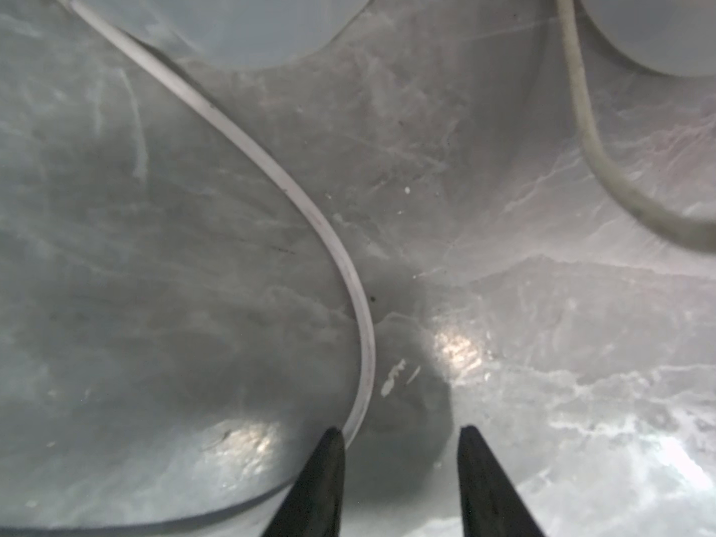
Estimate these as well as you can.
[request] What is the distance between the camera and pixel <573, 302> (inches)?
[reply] 4.0 inches.
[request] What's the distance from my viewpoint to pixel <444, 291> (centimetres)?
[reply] 9.9 centimetres.
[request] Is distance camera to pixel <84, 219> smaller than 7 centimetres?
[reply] No.
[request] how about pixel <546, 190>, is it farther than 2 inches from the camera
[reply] Yes.
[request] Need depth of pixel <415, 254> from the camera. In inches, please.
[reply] 3.8 inches.
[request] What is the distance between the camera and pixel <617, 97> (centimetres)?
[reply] 9.3 centimetres.
